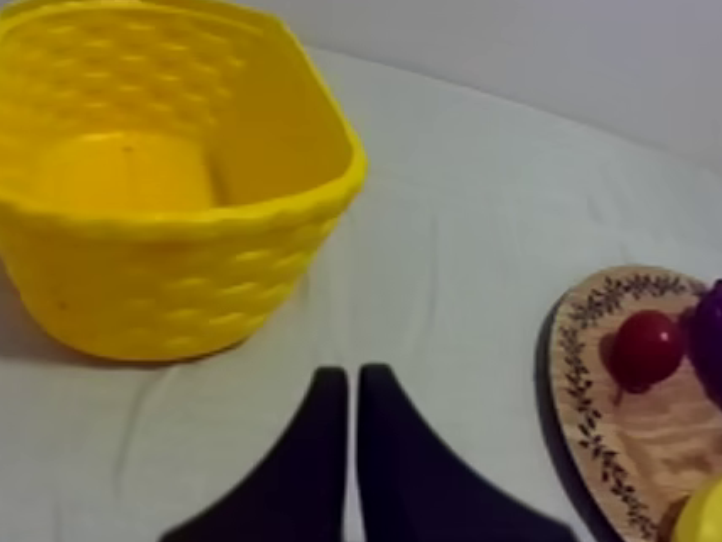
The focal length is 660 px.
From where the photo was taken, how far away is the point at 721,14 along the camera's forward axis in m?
0.649

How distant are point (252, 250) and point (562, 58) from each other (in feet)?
1.778

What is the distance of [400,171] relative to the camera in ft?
1.814

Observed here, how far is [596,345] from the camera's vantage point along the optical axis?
1.426 ft

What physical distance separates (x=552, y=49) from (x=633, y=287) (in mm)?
321

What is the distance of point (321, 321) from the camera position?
1.306 ft

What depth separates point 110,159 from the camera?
1.419 ft

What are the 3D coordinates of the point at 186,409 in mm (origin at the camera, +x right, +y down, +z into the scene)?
(-89, 71, 322)

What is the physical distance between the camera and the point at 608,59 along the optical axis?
0.691 m

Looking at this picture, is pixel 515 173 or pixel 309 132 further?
pixel 515 173

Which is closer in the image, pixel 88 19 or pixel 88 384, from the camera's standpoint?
pixel 88 384

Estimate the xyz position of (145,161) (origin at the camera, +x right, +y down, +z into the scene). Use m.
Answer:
(-0.153, -0.078, 0.443)

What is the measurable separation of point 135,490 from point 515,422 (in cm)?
22.1

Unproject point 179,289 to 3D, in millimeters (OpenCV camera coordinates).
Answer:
(-81, 8, 286)

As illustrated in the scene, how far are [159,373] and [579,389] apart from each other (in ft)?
0.837

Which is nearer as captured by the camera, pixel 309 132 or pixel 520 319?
pixel 309 132

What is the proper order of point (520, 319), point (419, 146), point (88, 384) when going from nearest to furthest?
point (88, 384), point (520, 319), point (419, 146)

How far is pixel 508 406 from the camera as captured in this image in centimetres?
38.5

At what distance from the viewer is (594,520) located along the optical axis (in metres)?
0.334

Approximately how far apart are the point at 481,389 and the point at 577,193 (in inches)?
11.91

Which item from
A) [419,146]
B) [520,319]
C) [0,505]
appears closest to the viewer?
[0,505]

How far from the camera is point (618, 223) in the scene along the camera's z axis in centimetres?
59.6
